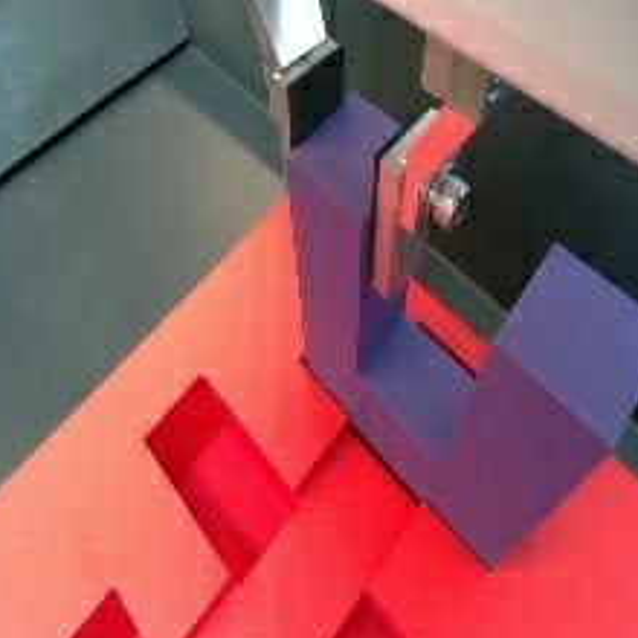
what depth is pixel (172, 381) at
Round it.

It's roughly 21 cm from the lens.

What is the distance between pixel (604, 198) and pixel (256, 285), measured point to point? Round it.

That's roughly 17 cm.

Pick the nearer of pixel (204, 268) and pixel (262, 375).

Pixel (262, 375) sits closer.

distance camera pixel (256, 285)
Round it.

Roughly 23 cm from the viewpoint.

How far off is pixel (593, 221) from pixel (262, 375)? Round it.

approx 17 cm

